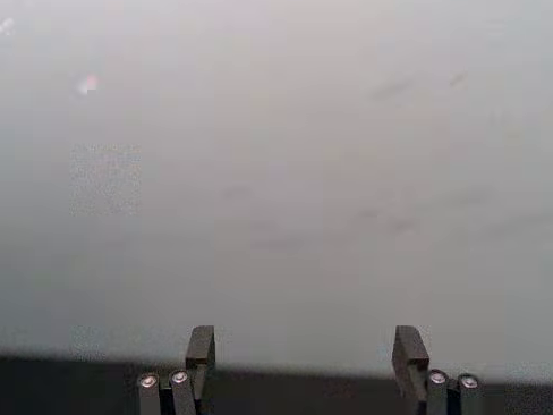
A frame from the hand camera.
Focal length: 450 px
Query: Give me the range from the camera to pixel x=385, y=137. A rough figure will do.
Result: 37 centimeters
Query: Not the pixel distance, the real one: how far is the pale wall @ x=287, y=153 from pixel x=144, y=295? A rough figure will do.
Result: 28 centimeters
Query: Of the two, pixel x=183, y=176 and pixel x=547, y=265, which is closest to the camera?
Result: Pixel x=547, y=265
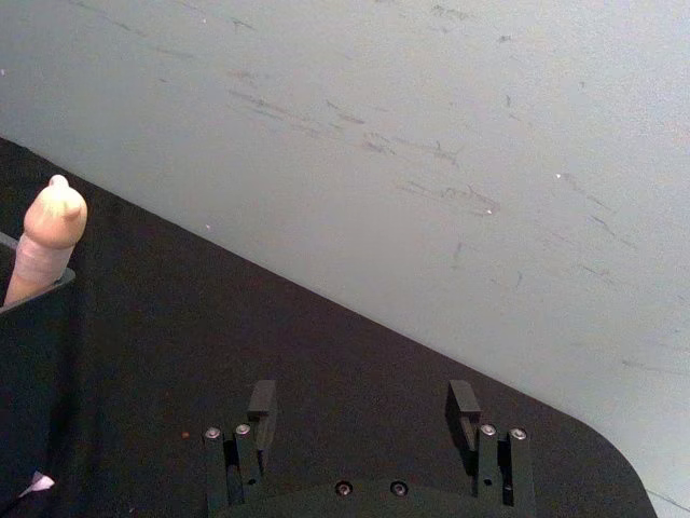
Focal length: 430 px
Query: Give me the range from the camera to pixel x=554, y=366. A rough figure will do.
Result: 42 centimeters
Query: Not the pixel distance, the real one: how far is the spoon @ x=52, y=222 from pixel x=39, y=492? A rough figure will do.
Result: 16 centimeters
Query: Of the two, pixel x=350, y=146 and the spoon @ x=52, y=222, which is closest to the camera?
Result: The spoon @ x=52, y=222
